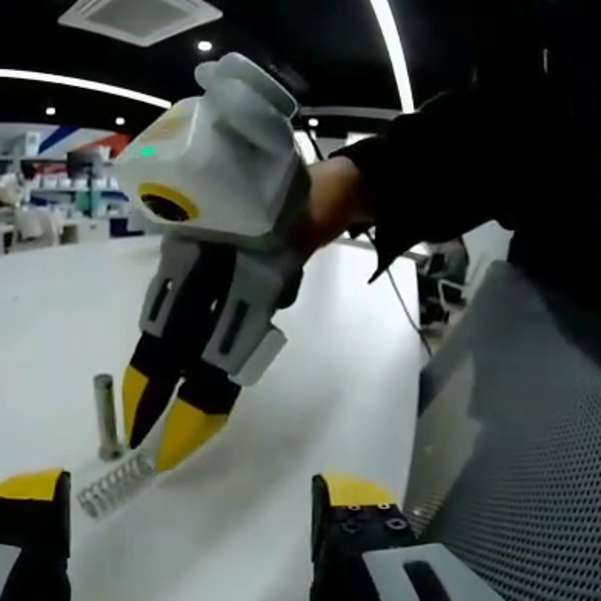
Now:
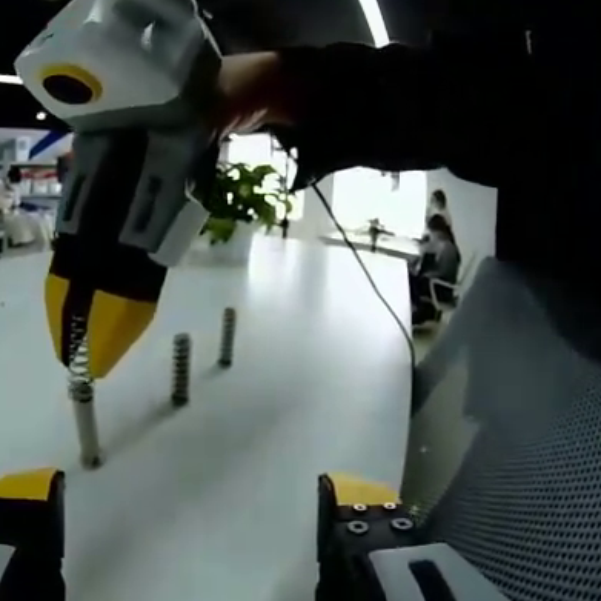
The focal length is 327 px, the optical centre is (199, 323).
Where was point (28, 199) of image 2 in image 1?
[38, 193]
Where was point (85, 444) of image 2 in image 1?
[105, 437]
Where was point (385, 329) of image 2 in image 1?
[393, 330]
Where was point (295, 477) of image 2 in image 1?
[300, 475]
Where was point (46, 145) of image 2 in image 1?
[56, 140]
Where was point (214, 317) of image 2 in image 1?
hidden
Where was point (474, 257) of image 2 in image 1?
[482, 259]
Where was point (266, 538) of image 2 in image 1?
[274, 532]
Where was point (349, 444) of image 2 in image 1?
[356, 443]
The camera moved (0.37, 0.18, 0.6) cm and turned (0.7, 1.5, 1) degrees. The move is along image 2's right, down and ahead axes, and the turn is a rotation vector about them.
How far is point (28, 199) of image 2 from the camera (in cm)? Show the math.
Match in image 1: (38, 193)
Lens distortion: too large to triangulate
Depth by eye ≈ 380.7 cm
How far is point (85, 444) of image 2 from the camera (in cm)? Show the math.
Match in image 1: (105, 437)
Lens distortion: too large to triangulate
Depth by eye ≈ 18.0 cm
